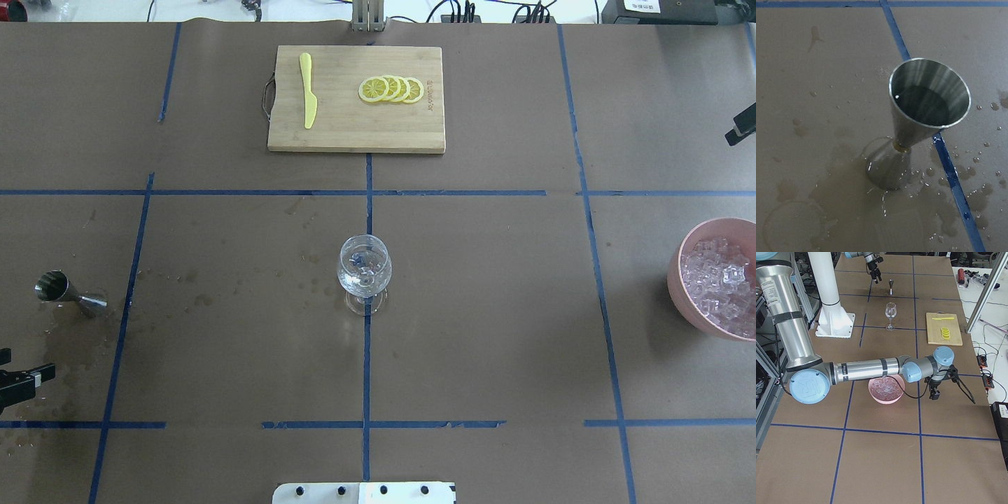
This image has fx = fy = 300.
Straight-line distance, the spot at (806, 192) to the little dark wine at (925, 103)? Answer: Between the spot at (806, 192) and the little dark wine at (925, 103), the distance is 4.8 inches.
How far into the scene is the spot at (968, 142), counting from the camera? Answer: The spot at (968, 142) has a depth from the camera of 11.5 inches.
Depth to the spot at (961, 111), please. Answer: Looking through the camera, the spot at (961, 111) is about 6.6 inches away.
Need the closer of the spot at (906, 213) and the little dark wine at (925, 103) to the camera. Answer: Between the spot at (906, 213) and the little dark wine at (925, 103), the one more in the foreground is the little dark wine at (925, 103).
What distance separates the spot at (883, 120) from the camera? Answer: The depth of the spot at (883, 120) is 11.3 inches.
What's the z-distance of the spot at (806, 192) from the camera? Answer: Looking through the camera, the spot at (806, 192) is about 9.4 inches away.
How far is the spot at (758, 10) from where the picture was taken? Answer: The depth of the spot at (758, 10) is 12.9 inches.
